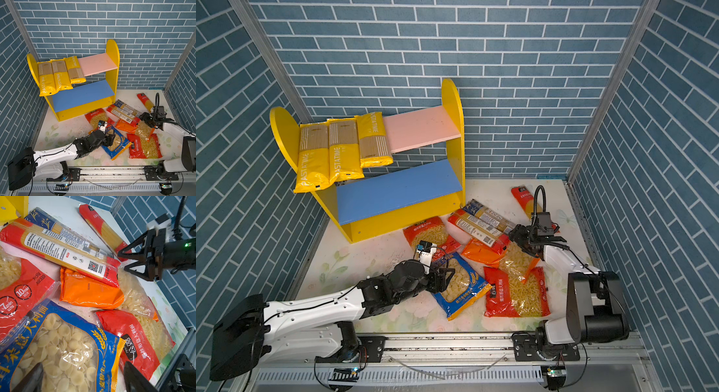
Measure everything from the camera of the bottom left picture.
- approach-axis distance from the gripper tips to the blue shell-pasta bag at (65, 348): 7 cm
